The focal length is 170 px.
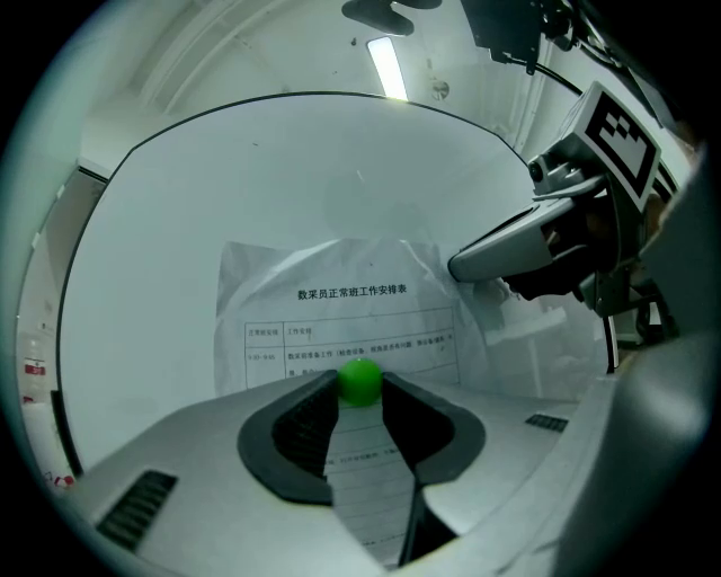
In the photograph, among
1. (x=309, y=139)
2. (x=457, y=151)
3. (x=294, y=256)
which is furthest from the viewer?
(x=457, y=151)

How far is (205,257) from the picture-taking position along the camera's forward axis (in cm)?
10.8

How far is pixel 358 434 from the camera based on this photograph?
9.0cm

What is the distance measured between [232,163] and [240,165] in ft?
0.044

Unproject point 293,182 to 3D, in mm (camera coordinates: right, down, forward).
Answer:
(-66, -105, 146)

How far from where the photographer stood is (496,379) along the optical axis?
116 millimetres

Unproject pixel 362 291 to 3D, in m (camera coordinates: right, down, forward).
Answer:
(0.001, 0.002, 0.121)

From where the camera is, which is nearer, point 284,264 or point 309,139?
point 284,264

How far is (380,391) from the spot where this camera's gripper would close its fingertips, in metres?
0.022

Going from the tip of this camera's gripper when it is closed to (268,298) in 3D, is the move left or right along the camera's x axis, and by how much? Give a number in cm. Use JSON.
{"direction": "left", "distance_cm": 7.0}

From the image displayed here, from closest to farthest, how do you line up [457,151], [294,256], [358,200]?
[294,256]
[358,200]
[457,151]

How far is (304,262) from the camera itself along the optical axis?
12.1 centimetres

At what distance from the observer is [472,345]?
0.402 feet

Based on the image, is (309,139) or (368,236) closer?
(368,236)

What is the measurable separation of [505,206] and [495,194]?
26mm

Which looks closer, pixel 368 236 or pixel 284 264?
pixel 284 264

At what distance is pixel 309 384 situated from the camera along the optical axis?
3.52 inches

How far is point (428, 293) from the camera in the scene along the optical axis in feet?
0.426

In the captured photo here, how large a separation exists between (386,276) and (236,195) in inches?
6.39

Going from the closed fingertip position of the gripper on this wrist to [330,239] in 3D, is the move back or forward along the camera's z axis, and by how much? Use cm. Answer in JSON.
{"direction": "forward", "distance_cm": 2.1}

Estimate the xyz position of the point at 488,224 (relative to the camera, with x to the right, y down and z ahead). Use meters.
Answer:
(0.161, -0.080, 0.178)

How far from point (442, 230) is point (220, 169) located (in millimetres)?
258

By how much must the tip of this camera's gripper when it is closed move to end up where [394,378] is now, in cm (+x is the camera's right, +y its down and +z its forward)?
(1.4, 0.5, -0.8)

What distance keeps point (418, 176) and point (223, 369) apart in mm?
267

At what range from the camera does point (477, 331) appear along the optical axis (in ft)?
0.417

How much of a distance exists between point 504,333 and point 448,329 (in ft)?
0.230

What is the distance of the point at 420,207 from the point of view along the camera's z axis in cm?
16.2
